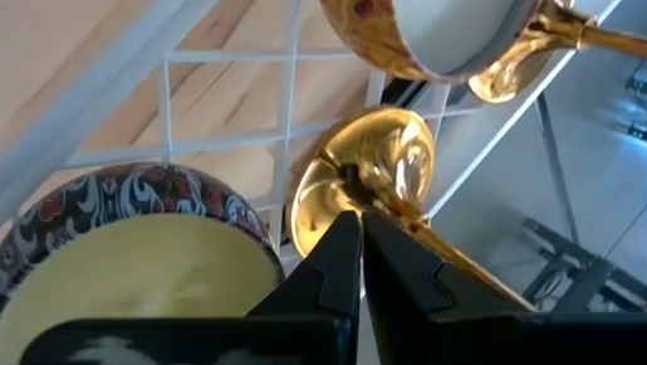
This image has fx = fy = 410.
How far is the surface at <148, 269> from the surface at <540, 42> (millimeters)? Roughly is fine. Just the number.
152
How far is the surface at <148, 269> from where the picture was taken (millimeters)? Roughly is fine. Just the number.
94
is the surface at <385, 68> more distant from the lens than the surface at <334, 246>
Write 1 for yes and 0 for no.
1
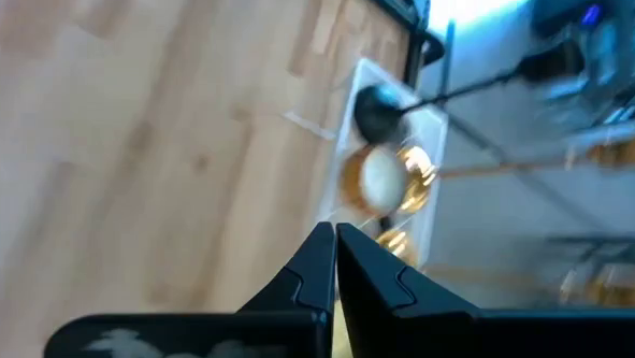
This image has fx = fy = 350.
How far is the surface at <75, 37> from the surface at <45, 177> (millimeters)? Roughly is fine. Just the number.
141
How far is the surface at <45, 112> from where the picture was taken (millimeters)? Roughly is fine. Just the number.
316
is the surface at <496, 47> more distant from the lens than the surface at <317, 180>
Write 1 for yes and 0 for no.
1
